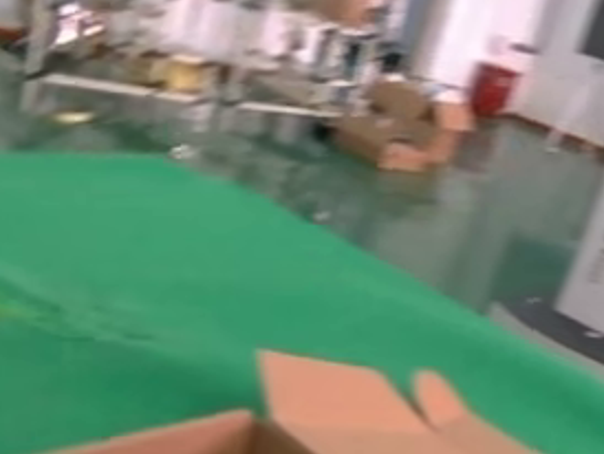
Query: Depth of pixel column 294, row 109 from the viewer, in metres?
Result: About 5.183 m.
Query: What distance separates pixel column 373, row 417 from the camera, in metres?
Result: About 0.491 m.
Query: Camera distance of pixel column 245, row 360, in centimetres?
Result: About 56.1 cm.
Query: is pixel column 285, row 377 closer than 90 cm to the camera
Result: Yes.
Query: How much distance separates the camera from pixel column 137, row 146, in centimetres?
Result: About 412.0 cm.
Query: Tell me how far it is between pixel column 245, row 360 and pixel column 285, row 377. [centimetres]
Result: About 11.7 cm.
